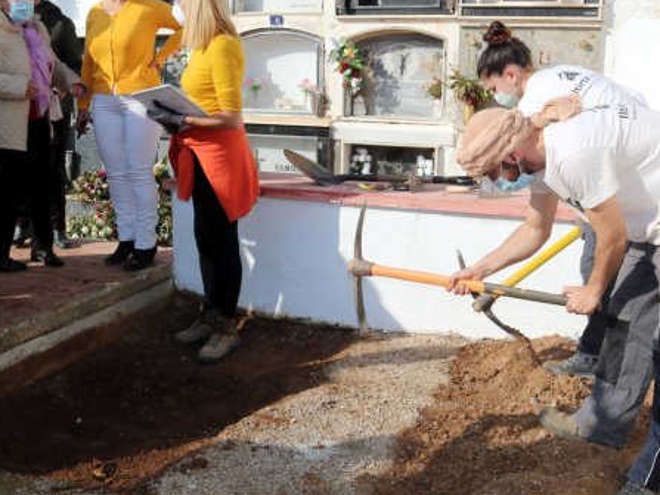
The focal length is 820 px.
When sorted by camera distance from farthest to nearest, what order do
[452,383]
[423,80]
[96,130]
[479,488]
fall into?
[423,80]
[96,130]
[452,383]
[479,488]

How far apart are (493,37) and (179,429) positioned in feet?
7.69

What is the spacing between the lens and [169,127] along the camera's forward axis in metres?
3.87

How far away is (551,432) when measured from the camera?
10.0ft

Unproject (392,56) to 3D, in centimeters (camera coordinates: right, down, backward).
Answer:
(73, -225, -964)

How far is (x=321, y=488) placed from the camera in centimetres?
280

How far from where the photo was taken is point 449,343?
13.7 feet

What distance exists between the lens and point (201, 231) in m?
4.08

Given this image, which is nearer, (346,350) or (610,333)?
(610,333)

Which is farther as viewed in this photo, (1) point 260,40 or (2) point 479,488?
(1) point 260,40

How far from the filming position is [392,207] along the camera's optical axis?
4229 mm

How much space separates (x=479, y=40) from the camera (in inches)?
356

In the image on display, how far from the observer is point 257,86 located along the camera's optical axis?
1023cm

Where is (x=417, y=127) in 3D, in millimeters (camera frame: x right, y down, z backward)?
(1010, -1387, -9468)

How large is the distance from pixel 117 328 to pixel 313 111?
609cm

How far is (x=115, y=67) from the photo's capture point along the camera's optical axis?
426 cm

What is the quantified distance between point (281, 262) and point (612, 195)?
252 cm

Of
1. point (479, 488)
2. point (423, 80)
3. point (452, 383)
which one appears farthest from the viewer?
point (423, 80)

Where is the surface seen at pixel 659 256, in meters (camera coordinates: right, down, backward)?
(1.01, 0.03, -2.52)

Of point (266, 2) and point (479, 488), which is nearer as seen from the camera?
point (479, 488)

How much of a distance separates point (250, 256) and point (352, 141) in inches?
208

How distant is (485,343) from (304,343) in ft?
3.10

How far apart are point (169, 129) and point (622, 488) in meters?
2.51
